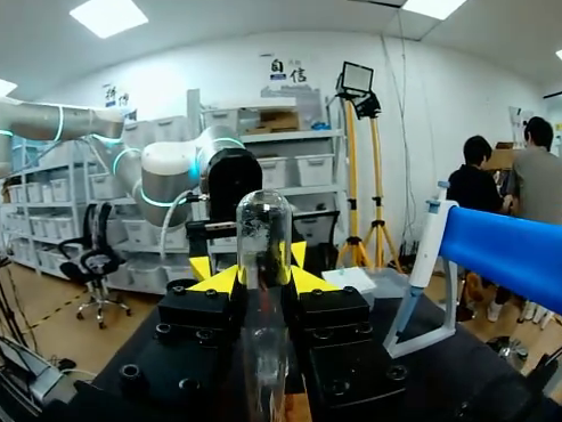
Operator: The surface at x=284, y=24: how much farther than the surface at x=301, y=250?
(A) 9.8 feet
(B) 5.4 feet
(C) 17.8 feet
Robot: (B) 5.4 feet
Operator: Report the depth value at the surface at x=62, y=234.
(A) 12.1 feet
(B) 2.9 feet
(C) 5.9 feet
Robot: (C) 5.9 feet
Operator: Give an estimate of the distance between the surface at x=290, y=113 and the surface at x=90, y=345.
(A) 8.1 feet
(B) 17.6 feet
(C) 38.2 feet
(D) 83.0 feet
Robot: (A) 8.1 feet
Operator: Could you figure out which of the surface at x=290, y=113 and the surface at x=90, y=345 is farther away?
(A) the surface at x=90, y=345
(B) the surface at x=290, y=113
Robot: (B) the surface at x=290, y=113
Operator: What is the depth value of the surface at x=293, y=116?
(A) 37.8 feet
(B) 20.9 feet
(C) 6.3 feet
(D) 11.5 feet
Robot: (C) 6.3 feet
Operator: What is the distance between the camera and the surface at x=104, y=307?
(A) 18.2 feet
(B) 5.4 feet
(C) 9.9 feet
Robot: (B) 5.4 feet
